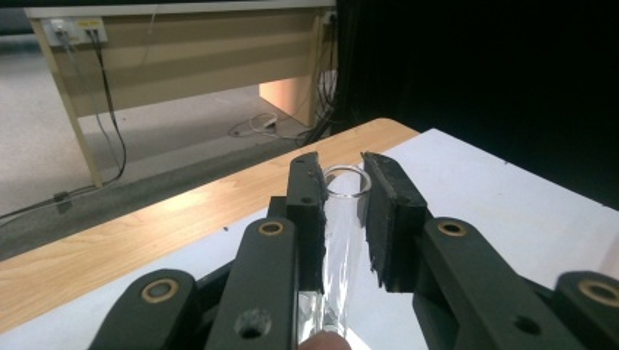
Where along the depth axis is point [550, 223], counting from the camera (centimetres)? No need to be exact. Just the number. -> 37
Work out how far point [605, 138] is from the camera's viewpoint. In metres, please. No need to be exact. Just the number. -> 0.81
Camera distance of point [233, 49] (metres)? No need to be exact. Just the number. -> 1.44
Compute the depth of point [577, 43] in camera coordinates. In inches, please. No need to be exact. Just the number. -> 32
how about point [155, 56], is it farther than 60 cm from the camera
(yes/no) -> Yes
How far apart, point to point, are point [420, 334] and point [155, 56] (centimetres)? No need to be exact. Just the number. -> 137
